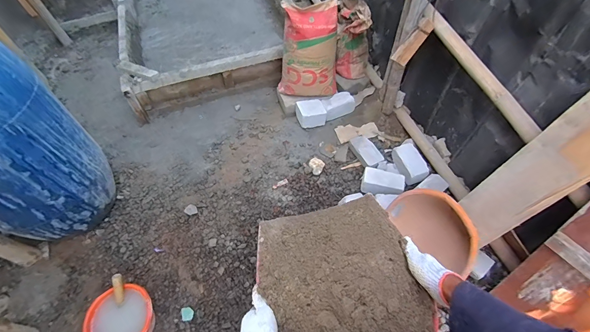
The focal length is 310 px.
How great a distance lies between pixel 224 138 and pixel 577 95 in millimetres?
1543

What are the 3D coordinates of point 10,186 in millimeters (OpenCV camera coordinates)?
(-976, 70, 1043)

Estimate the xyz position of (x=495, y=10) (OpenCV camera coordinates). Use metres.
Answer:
(0.730, -0.567, 1.133)

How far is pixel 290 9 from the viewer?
5.102ft

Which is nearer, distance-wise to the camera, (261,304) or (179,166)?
(261,304)

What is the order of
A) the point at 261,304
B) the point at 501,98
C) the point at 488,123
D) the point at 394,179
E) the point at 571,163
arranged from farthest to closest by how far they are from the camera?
the point at 394,179 → the point at 488,123 → the point at 501,98 → the point at 571,163 → the point at 261,304

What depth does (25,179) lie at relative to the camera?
1066mm

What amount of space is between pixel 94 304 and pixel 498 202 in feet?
5.057

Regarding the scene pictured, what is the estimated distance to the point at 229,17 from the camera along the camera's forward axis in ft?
8.004

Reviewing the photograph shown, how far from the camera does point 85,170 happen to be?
49.89 inches

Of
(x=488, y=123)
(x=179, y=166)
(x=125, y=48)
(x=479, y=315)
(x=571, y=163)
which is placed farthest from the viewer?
(x=125, y=48)

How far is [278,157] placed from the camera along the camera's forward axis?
1.719 m

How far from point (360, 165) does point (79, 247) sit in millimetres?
1453

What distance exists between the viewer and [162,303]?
1.302 metres

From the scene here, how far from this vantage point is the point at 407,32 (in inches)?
53.49

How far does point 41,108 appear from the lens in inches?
42.59

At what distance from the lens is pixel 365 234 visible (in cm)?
62.9

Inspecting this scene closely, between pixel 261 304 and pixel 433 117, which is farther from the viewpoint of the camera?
pixel 433 117

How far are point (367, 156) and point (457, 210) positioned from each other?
23.11 inches

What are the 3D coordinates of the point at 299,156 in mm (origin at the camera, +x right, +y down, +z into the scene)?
(27, -55, 1718)

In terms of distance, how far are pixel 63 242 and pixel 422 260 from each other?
1626 mm

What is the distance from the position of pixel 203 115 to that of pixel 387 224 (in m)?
1.542

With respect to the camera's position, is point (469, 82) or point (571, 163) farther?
point (469, 82)
